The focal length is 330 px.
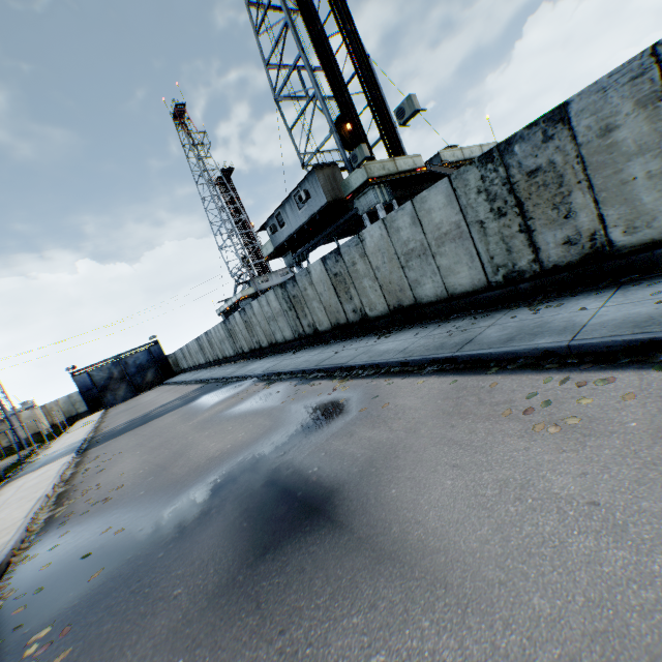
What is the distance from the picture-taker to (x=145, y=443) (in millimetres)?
11430

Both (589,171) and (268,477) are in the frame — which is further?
(589,171)

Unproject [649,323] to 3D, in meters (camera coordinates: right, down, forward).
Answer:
(4.05, -0.10, 4.21)

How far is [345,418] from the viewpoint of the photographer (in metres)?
5.95

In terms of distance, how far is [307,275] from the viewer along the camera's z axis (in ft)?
46.8

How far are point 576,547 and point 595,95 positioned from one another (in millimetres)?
6996

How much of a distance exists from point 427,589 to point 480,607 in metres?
0.37

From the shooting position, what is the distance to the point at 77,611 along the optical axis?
374 cm

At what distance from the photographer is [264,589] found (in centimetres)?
291

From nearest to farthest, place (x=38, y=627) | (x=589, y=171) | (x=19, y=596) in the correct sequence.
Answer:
(x=38, y=627), (x=19, y=596), (x=589, y=171)

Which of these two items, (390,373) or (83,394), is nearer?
(390,373)

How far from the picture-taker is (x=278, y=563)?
124 inches

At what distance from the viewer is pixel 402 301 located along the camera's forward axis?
10.7 meters

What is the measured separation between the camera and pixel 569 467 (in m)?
2.80

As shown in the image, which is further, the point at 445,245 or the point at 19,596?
the point at 445,245

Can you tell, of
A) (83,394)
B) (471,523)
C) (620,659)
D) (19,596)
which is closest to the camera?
(620,659)

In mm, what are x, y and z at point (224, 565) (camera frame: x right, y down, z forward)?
(-1104, 2439, 3445)

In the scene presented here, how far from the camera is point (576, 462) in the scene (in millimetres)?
2814

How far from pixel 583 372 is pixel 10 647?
7.29 metres

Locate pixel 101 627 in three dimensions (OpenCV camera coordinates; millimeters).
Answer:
(-2297, 2971, 3318)

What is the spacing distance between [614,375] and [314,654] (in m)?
4.05

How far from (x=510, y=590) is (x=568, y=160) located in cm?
714

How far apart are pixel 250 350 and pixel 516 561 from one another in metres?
22.2
